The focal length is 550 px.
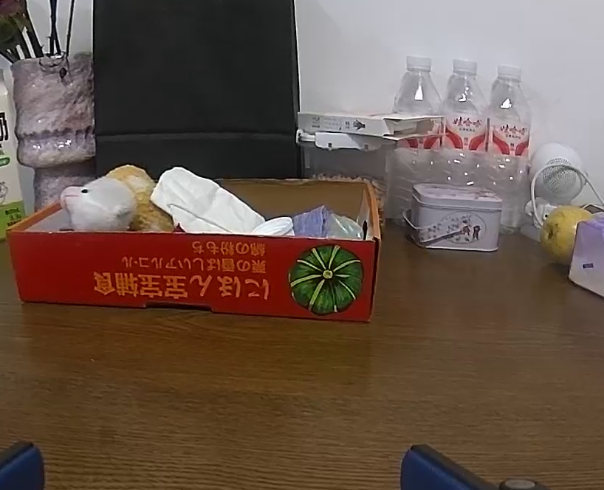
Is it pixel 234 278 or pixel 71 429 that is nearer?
pixel 71 429

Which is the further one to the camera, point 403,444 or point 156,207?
point 156,207

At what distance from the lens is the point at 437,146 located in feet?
2.262

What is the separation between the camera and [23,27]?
1.979ft

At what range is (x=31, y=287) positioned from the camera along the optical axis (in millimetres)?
462

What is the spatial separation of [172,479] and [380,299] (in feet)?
0.910

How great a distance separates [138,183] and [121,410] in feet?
0.800

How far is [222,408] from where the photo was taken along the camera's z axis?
0.326 m

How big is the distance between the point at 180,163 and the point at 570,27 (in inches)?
22.56

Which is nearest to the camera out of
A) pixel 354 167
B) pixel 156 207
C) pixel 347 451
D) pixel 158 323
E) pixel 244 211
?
pixel 347 451

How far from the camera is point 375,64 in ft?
2.351

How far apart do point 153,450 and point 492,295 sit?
35.9 cm

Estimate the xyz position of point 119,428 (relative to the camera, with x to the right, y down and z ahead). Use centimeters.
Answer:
(-10.8, 10.9, 30.1)

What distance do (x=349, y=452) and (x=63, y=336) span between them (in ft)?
0.836

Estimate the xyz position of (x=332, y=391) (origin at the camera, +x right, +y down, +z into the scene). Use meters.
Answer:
(0.021, 0.095, 0.349)

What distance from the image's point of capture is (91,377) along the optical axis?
35.3 centimetres

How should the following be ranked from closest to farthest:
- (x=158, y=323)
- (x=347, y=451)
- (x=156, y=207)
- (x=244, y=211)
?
(x=347, y=451)
(x=158, y=323)
(x=156, y=207)
(x=244, y=211)

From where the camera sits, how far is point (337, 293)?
43.8 cm

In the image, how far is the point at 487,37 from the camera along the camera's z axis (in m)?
0.688

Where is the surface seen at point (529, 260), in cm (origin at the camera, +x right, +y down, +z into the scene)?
(27.1, 1.2, 61.3)

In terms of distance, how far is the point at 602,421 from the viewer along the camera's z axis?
0.316 meters

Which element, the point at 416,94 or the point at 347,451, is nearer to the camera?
the point at 347,451

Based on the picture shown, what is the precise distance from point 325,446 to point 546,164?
527mm
